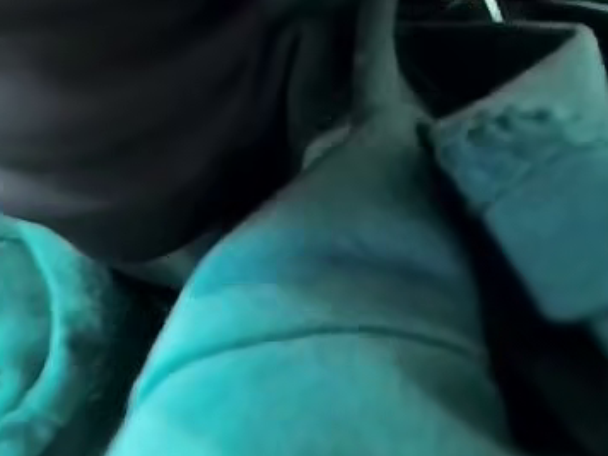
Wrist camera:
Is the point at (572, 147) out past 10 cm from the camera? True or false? false
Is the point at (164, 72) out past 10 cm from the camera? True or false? false
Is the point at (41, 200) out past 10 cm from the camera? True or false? false
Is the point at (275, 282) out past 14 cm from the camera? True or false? false
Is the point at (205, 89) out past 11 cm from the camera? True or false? false
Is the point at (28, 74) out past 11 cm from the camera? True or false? false
